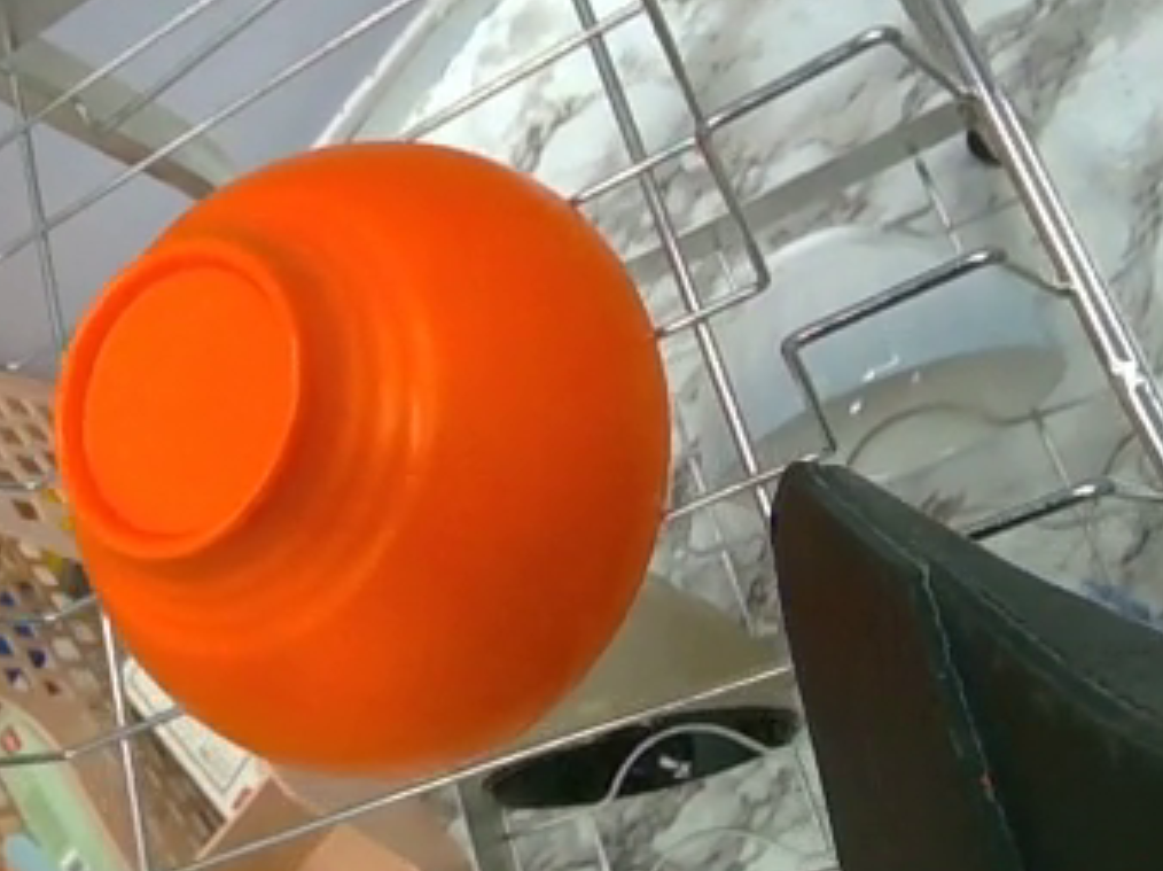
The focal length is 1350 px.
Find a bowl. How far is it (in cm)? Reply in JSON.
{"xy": [359, 421], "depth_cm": 18.8}
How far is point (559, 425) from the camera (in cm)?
19.6
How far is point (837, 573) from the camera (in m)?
0.127
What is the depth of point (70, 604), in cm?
70.8
